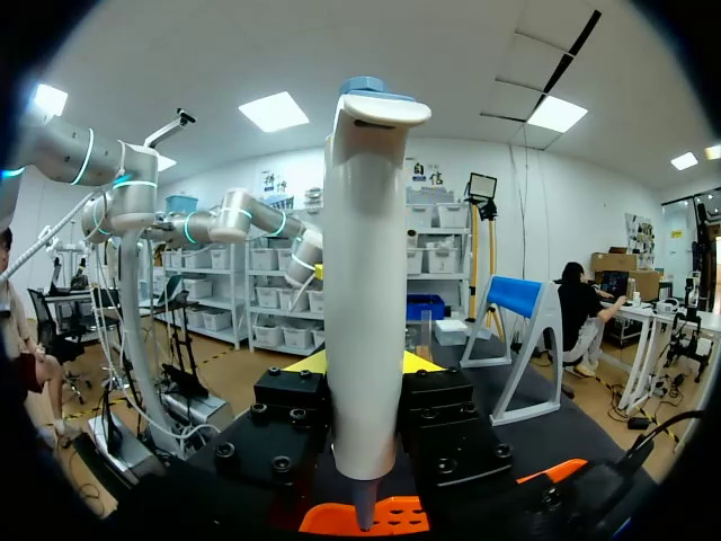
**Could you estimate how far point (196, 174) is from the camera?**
3.29 m.

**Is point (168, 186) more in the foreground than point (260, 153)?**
No.

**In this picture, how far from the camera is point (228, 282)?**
3.06 m.

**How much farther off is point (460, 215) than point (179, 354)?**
0.67 m.

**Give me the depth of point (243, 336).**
2.63 m.

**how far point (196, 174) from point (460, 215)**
4.29 m.

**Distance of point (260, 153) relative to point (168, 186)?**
2.57 m.

